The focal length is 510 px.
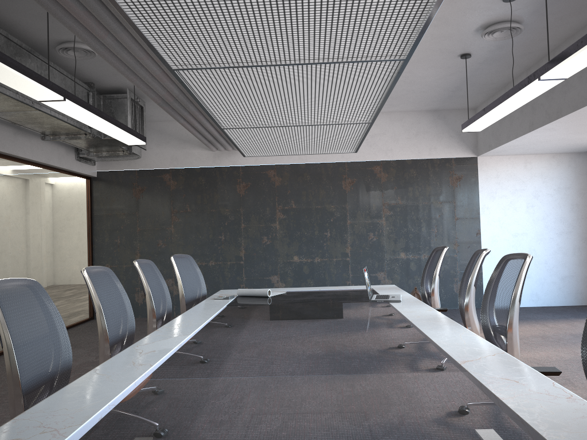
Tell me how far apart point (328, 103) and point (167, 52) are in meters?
1.48

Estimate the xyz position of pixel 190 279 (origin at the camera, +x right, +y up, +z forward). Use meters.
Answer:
(-1.07, -0.61, 5.26)

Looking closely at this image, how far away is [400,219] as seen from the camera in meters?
8.57

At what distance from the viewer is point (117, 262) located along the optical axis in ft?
28.6

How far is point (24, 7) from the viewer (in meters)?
4.35

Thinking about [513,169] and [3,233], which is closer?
[3,233]

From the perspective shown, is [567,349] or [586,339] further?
[567,349]

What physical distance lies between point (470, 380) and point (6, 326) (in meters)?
1.94

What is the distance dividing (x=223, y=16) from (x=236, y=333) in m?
1.78

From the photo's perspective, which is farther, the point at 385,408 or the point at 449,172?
the point at 449,172

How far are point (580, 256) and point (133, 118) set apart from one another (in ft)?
24.3

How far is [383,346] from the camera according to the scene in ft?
8.49

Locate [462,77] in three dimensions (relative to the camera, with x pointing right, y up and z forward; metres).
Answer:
(2.25, 1.90, 6.75)

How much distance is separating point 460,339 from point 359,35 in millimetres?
1651

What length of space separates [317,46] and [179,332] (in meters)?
1.87

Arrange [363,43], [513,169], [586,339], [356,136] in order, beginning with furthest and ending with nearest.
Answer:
[513,169]
[356,136]
[363,43]
[586,339]

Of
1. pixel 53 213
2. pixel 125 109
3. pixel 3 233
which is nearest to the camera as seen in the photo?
pixel 3 233

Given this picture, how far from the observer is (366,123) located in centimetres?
450

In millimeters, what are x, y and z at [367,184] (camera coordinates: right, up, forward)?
(1247, 597, 8609)

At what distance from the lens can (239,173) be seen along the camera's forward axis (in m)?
8.68

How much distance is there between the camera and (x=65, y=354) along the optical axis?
8.48ft

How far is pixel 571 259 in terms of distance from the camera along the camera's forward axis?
8.46 meters

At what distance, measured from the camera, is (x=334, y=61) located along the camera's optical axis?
286 centimetres
